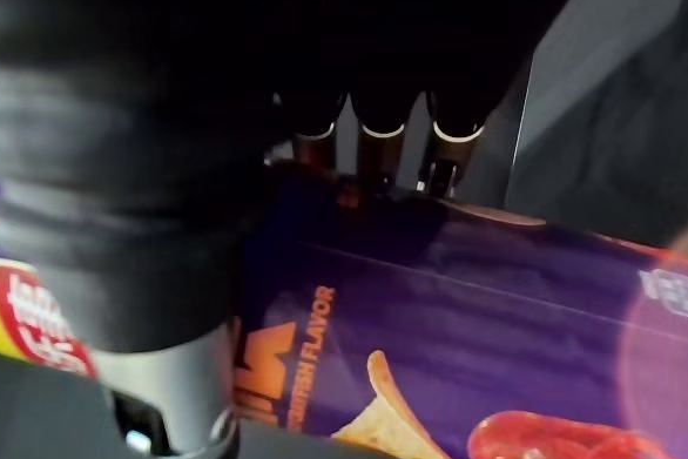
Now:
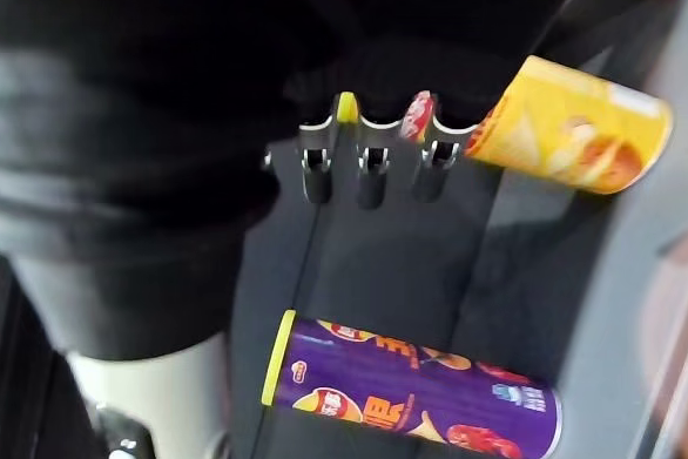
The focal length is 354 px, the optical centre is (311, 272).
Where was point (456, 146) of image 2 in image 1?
on the gripper
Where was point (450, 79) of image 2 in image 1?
on the gripper
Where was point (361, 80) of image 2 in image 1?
on the gripper
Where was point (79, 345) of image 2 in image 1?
on the gripper
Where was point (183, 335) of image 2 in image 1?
on the gripper
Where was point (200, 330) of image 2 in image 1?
on the gripper
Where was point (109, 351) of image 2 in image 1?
on the gripper
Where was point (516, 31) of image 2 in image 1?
on the gripper
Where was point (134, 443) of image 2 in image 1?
on the gripper
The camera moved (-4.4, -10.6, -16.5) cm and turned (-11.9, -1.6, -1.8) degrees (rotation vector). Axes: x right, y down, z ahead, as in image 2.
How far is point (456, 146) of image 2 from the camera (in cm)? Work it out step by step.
Match in image 1: it moves with the camera, so can't triangulate
Estimated depth: about 12.8 cm
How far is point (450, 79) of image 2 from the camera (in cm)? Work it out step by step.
Match in image 1: it moves with the camera, so can't triangulate
Estimated depth: about 7.2 cm
